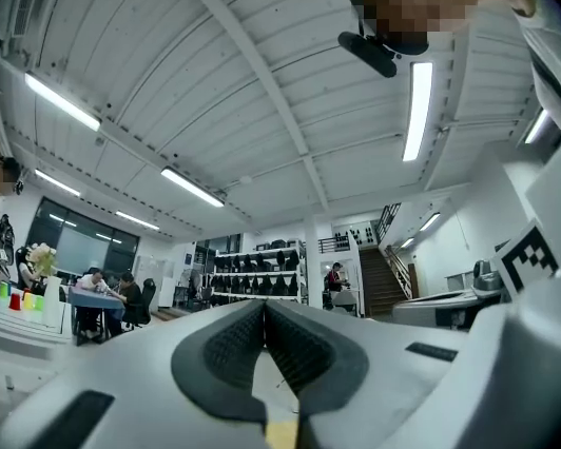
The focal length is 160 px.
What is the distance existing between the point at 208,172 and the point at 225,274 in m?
2.126

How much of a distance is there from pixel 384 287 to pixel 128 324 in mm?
6724

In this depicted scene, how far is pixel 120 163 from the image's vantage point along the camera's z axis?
1.918 m

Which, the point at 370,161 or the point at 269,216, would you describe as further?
the point at 269,216

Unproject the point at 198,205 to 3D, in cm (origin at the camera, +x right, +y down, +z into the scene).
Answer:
(-188.2, -45.4, 338.6)

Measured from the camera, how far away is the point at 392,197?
3.017 m

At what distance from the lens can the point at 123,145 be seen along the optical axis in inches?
55.30

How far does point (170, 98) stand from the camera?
1243mm

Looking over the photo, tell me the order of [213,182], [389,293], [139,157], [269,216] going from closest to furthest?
[139,157], [213,182], [269,216], [389,293]

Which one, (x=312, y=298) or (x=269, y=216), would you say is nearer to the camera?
(x=312, y=298)

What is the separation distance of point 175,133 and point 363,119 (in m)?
2.418

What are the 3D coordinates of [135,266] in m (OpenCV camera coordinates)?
(-4.578, 1.368, 3.830)

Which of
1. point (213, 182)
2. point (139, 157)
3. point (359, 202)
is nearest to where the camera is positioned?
point (139, 157)

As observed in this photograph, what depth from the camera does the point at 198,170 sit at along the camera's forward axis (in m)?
2.391

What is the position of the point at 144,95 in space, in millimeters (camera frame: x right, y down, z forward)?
(-1479, -1473, 1111)

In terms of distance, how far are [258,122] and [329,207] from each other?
92.80 inches

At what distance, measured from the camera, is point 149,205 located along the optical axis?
10.646ft

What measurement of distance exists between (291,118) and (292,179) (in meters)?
1.310

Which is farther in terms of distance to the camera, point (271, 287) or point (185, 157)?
point (271, 287)

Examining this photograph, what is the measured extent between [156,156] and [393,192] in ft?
14.476

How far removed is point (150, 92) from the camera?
1102mm

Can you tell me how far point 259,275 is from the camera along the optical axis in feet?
9.685

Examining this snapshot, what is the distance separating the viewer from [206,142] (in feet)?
6.260
